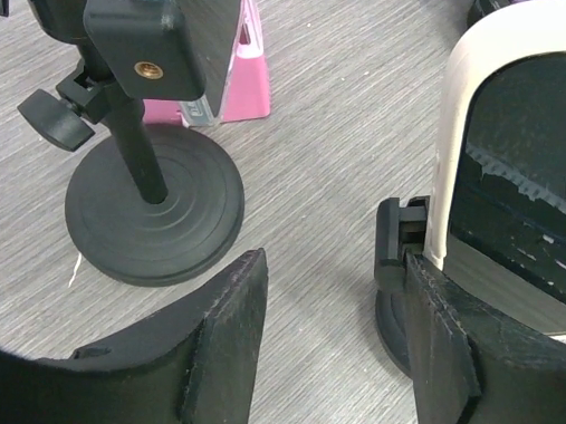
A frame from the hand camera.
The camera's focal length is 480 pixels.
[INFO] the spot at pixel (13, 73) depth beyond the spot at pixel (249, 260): 22.8 cm
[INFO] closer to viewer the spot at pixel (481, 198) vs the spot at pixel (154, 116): the spot at pixel (481, 198)
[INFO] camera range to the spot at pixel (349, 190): 35.4 cm
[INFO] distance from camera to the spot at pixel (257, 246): 33.4 cm
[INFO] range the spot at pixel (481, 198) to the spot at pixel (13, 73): 35.8 cm
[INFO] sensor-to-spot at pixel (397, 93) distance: 38.7 cm
